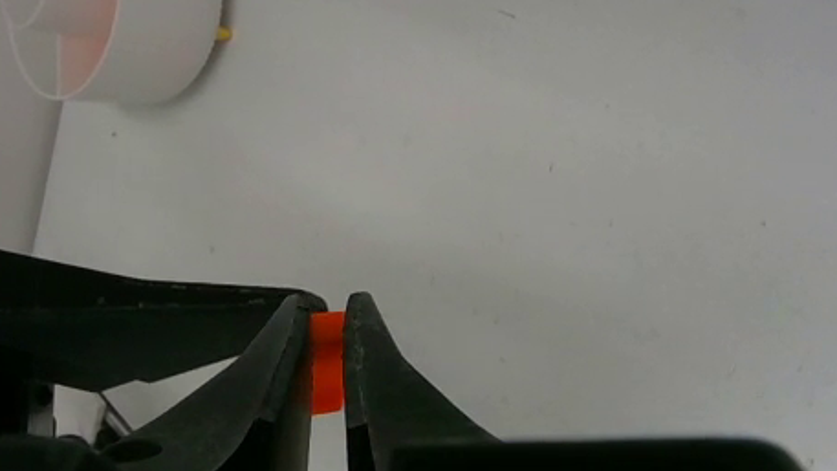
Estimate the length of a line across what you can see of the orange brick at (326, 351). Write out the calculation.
True size ~ 1.9 cm
Edge pixels: (326, 312), (326, 413)
Size in the image = 413 - 312 = 101 px
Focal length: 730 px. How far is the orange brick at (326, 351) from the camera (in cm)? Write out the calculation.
Distance from the camera = focal length * true size / size in the image = 730 * 1.9 / 101 = 13.7 cm
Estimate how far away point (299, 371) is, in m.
0.106
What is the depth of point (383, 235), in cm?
42.2
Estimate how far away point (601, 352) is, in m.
0.341
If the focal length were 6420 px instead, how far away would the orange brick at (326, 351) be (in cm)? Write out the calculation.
Distance from the camera = focal length * true size / size in the image = 6420 * 1.9 / 101 = 120.8 cm
